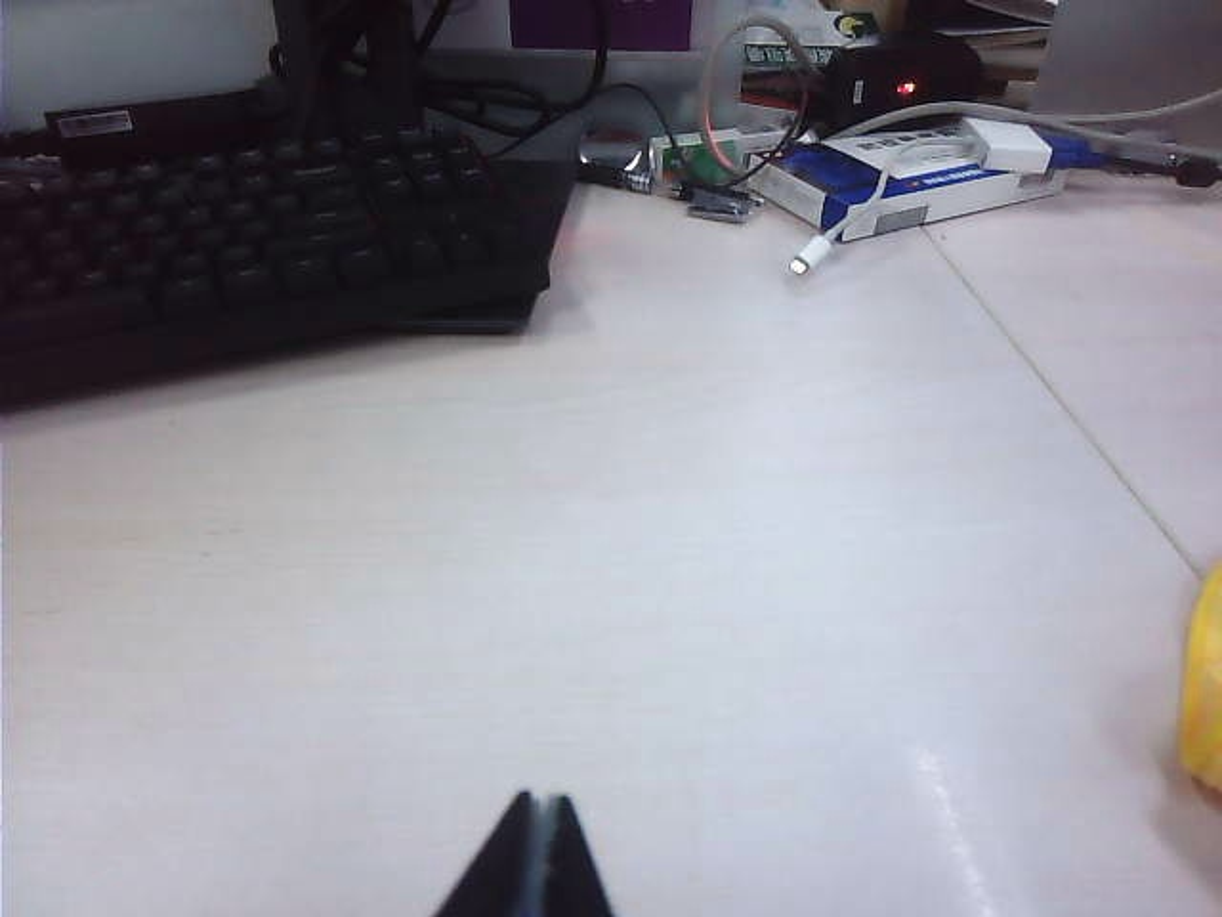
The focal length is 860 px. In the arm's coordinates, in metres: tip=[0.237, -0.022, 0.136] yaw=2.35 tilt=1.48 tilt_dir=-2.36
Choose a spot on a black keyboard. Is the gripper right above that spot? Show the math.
Black keyboard: at (149, 266)
Where the gripper would land: below the image
Error right in the image: about -0.193 m
Error up in the image: about 0.289 m
Image right, in the arm's axes = (cos(yaw), sin(yaw)) = (cos(2.35), sin(2.35)) = (-0.703, 0.711)
Image up, in the arm's axes = (-sin(yaw), cos(yaw)) = (-0.711, -0.703)
Move = error right * image right + error up * image up = -0.193 * (-0.703, 0.711) + 0.289 * (-0.711, -0.703) = (-0.070, -0.340) m
Goal = tip + move = (0.237, -0.022) + (-0.070, -0.340) = (0.167, -0.362) m
Distance to move = sqrt((-0.070)^2 + (-0.340)^2) = 0.347 m
Lined up (within 0.02 m)? 0.347 >= 0.02, so no
